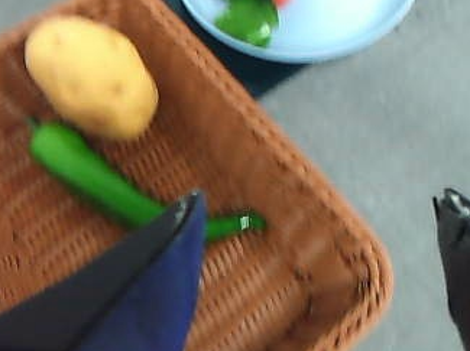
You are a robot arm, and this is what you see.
Could you tell me the width of the tan potato?
62 mm
Estimate depth: the long green vegetable at 57,145.
425 mm
What's the end-to-end length of the tan potato?
95 mm
What's the distance to the wicker basket from the camera position?
421 mm
